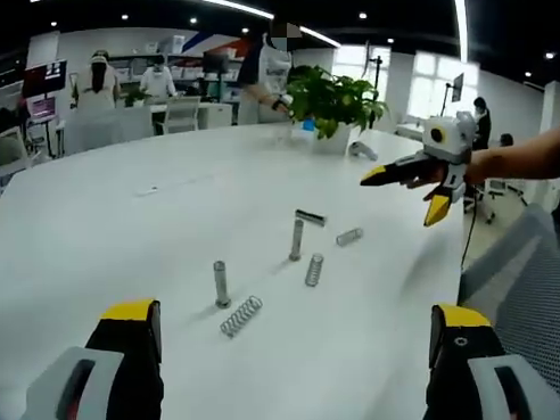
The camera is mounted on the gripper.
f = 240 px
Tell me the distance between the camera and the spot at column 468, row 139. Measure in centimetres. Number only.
26
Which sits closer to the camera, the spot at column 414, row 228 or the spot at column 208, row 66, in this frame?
spot at column 414, row 228
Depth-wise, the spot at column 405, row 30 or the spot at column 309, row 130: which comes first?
spot at column 309, row 130
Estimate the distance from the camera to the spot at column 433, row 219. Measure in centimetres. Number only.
26
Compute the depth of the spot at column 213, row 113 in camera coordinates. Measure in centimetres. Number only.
288
